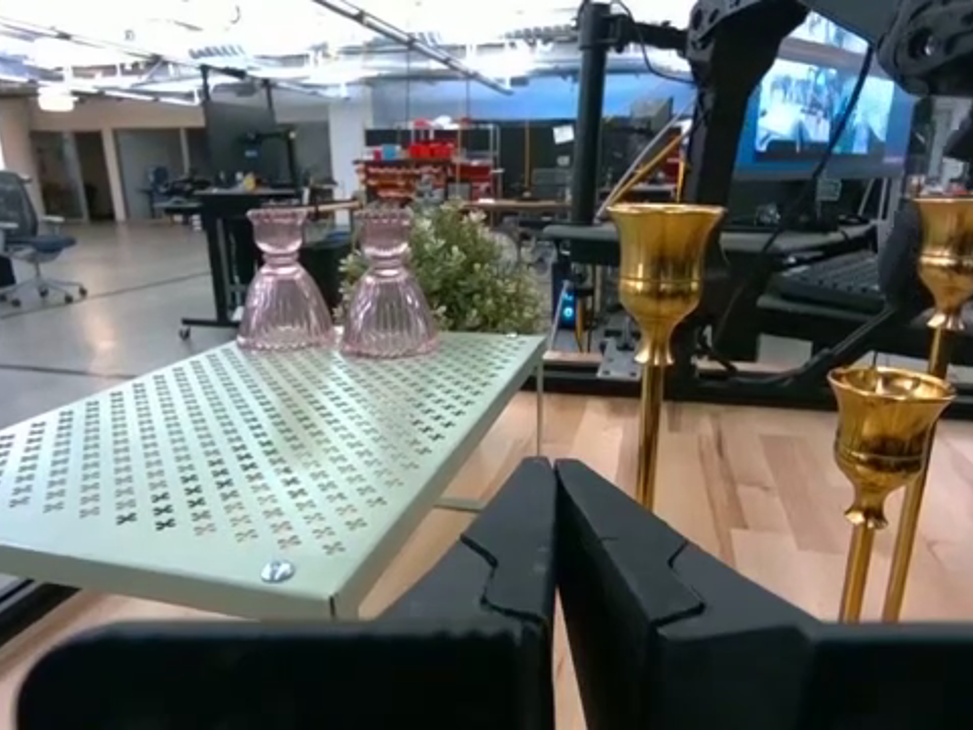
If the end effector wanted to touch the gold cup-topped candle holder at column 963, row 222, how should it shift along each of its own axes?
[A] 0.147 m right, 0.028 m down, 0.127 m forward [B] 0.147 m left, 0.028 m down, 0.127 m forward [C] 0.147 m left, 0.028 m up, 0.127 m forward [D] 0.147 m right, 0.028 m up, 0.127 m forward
D
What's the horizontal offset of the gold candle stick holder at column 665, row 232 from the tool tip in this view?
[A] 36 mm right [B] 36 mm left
A
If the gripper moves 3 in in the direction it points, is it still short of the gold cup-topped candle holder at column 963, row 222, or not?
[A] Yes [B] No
A
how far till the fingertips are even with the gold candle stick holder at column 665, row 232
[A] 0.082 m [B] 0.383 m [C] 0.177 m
A
